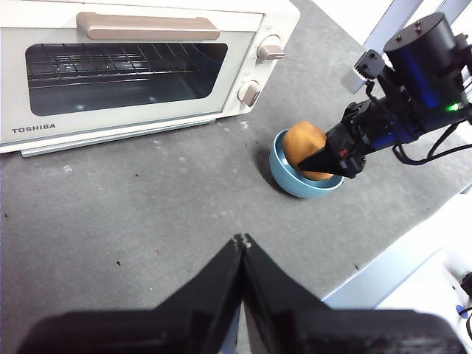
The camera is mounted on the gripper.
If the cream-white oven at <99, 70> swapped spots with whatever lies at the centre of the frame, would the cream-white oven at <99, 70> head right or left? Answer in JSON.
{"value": "right"}

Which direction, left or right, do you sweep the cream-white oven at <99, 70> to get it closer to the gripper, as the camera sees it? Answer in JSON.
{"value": "right"}

